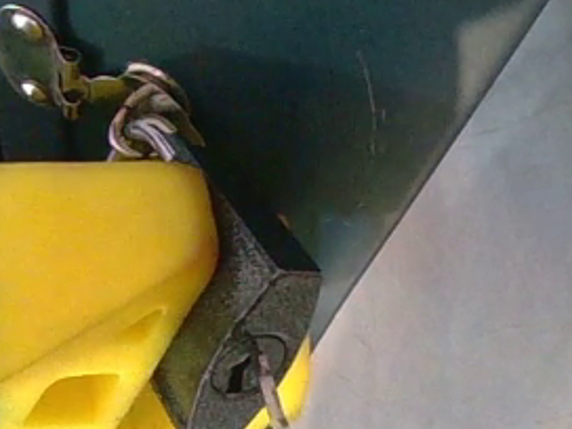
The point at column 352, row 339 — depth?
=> 30.0 cm
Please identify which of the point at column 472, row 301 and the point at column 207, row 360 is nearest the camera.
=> the point at column 207, row 360
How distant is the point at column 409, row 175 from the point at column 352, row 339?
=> 20.3 cm
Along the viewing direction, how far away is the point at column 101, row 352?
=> 10.0 cm
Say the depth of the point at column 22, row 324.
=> 9.7 cm
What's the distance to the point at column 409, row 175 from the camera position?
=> 10.4 cm
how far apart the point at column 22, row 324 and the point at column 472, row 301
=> 15.7 cm
